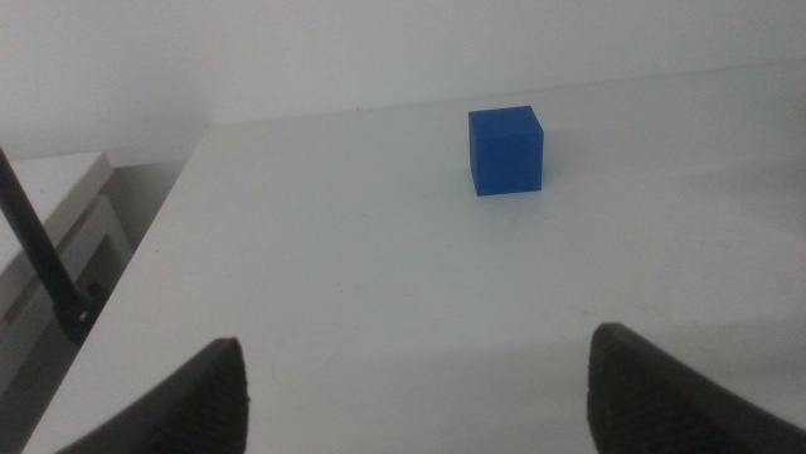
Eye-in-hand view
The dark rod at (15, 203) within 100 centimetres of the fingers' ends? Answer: Yes.
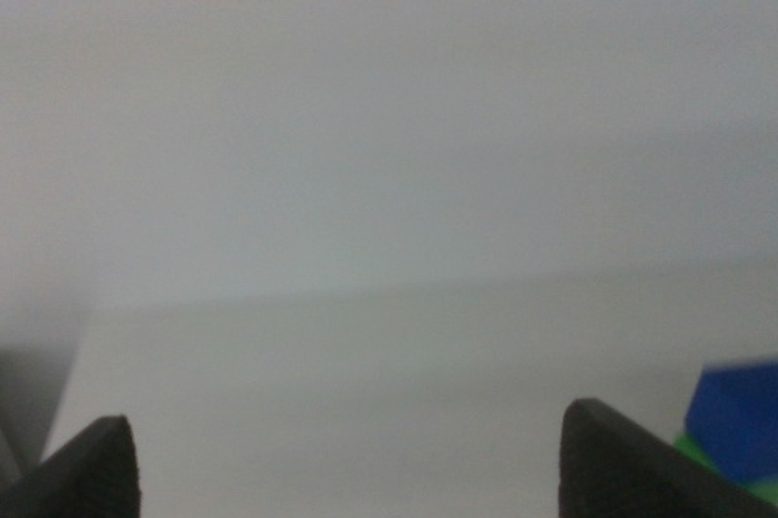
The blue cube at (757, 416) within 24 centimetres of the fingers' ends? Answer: No.
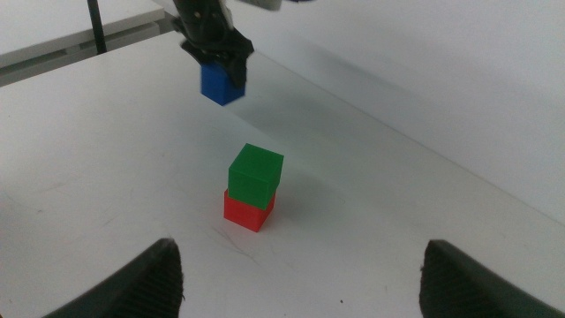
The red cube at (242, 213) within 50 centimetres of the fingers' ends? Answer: Yes.
